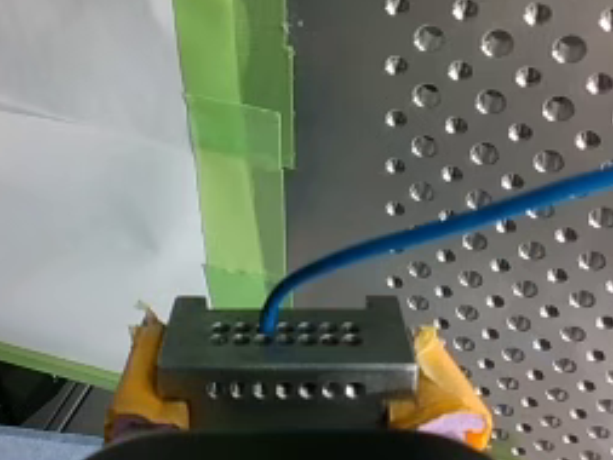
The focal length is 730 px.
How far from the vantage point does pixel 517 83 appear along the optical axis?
23.0cm

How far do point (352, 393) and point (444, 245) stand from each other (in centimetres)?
15.7

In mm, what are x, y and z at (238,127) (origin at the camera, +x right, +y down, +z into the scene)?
(-26, -39, 279)

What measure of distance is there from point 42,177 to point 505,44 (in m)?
0.229

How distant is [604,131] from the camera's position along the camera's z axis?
0.232 metres

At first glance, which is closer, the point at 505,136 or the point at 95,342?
the point at 505,136

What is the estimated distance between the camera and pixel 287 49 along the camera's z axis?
249 millimetres

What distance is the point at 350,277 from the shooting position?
0.315 metres

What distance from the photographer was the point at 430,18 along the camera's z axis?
0.738 ft

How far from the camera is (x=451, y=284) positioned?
0.298 meters

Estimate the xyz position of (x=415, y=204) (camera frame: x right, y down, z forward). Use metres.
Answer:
(0.041, -0.009, 0.275)

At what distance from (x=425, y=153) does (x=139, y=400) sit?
15.8 cm

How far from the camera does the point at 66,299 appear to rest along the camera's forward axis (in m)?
0.416

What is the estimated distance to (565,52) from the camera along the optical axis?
22.2cm

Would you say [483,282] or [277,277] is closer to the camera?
[483,282]

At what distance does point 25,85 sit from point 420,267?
0.186m

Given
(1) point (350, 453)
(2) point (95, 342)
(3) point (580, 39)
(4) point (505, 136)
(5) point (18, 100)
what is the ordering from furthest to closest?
(2) point (95, 342) > (5) point (18, 100) > (4) point (505, 136) > (3) point (580, 39) > (1) point (350, 453)

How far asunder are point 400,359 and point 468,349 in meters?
0.196

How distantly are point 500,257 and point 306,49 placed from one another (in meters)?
0.107

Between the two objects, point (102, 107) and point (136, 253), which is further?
point (136, 253)

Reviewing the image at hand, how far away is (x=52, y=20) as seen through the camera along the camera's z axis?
11.15 inches

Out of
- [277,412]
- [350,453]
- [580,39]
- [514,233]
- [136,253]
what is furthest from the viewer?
[136,253]

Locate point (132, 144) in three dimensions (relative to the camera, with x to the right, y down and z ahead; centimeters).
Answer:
(-7.4, -3.7, 30.9)
